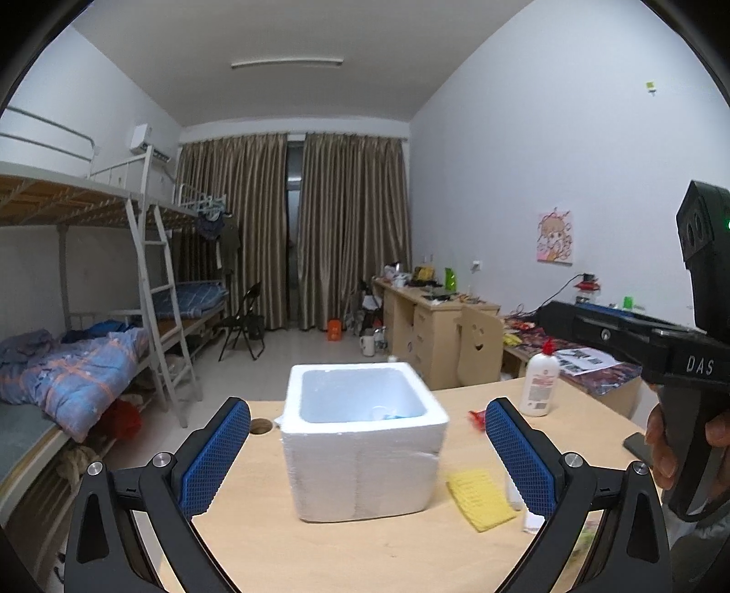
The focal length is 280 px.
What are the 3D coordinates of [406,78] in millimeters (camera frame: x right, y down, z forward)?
(430, -2638, 2245)

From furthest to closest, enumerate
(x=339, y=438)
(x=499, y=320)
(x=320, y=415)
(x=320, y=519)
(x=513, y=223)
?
(x=513, y=223), (x=499, y=320), (x=320, y=415), (x=320, y=519), (x=339, y=438)

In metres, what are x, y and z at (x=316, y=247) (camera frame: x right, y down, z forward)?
(-0.652, -0.906, 3.491)

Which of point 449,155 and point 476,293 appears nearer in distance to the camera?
point 476,293

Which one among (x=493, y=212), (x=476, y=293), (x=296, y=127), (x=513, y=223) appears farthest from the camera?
(x=296, y=127)

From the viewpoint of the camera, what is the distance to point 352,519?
0.294 meters

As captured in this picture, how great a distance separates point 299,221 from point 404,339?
202.6cm

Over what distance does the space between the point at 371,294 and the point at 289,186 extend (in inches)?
74.09

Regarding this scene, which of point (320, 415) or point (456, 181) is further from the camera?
point (456, 181)

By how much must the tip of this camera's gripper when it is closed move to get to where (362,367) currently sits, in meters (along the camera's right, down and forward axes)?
(-0.008, 0.040, 0.288)

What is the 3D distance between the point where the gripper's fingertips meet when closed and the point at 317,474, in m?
0.197

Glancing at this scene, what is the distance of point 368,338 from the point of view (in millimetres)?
2880

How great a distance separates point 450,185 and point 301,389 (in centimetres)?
273.7

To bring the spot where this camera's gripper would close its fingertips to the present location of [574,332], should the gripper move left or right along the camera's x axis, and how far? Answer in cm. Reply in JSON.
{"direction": "right", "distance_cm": 9.0}

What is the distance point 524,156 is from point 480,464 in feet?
6.132

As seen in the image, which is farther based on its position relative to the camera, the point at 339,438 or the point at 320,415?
the point at 320,415

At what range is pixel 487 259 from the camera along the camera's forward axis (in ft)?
6.644

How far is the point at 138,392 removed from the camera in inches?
61.06

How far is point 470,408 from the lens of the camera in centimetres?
58.3

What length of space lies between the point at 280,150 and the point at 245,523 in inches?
154.93

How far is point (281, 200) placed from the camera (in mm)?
3304

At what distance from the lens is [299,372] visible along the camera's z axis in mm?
388

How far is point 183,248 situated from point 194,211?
1374mm

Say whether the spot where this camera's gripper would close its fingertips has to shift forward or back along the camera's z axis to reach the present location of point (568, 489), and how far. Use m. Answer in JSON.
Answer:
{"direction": "back", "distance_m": 0.080}

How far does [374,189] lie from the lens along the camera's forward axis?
137.04 inches

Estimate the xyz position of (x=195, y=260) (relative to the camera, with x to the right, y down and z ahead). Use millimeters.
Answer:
(-2319, -768, 3224)

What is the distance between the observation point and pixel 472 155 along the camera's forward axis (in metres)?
2.040
